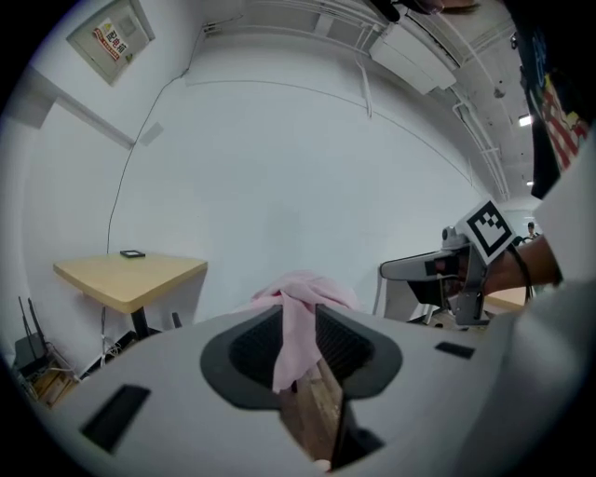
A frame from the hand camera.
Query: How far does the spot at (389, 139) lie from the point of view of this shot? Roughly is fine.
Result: Somewhere near 101 cm.
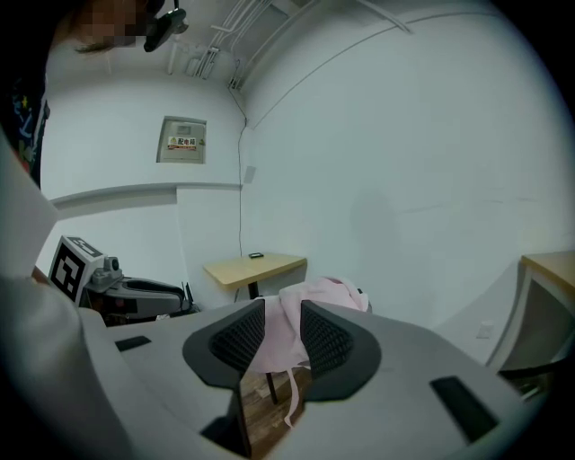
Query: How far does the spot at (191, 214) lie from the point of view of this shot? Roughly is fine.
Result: Somewhere near 110 cm.
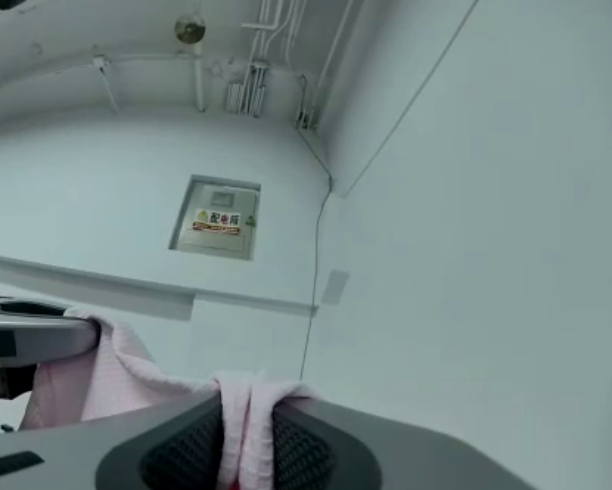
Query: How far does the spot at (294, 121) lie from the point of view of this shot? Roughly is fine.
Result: Somewhere near 190 cm.
